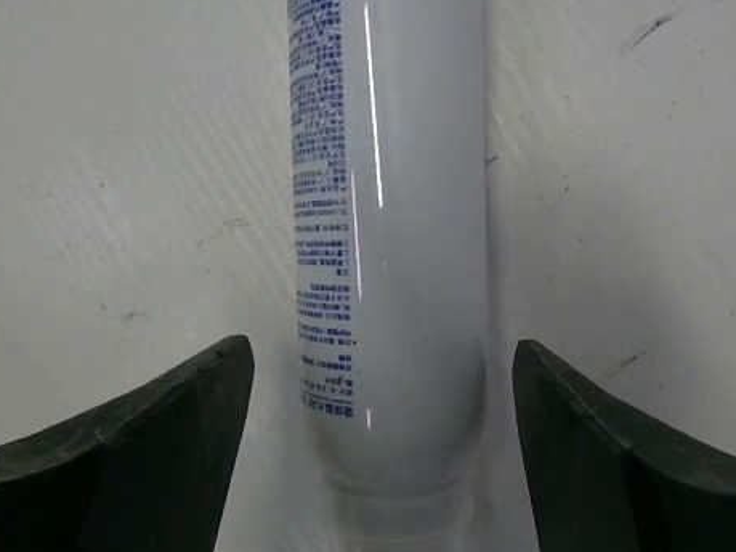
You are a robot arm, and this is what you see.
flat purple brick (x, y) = not visible
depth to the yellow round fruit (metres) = not in frame
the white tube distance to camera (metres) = 0.125
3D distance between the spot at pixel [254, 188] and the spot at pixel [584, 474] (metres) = 0.114
